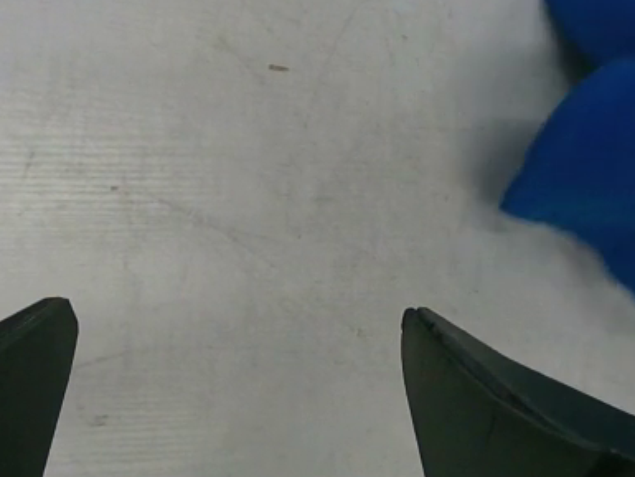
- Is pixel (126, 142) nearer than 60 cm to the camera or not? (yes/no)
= Yes.
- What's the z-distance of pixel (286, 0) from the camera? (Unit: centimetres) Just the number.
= 39.8
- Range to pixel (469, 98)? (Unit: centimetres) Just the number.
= 44.4
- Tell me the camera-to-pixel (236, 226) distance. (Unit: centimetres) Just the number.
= 38.3
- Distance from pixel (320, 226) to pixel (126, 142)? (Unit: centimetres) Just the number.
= 12.7
